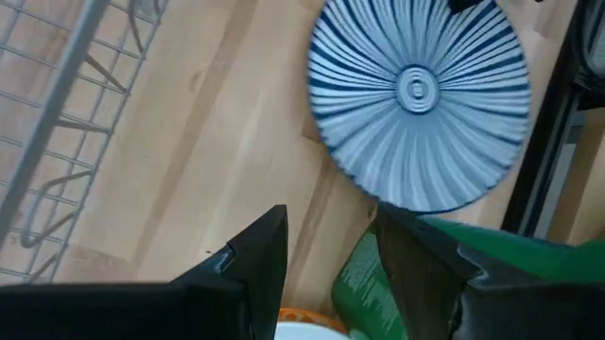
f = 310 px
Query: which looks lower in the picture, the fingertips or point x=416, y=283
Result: Point x=416, y=283 is lower in the picture.
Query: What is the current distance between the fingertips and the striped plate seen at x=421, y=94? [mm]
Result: 219 mm in a straight line.
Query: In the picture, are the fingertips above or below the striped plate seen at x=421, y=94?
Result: In the picture, the fingertips are below the striped plate seen at x=421, y=94.
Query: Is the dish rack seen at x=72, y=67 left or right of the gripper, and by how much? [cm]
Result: Should be 17.9 cm to the left.
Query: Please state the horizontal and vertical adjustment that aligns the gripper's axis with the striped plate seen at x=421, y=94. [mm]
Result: It's 98 mm to the right and 23 mm up.
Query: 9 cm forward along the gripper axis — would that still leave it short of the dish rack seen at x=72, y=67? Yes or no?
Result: Yes.
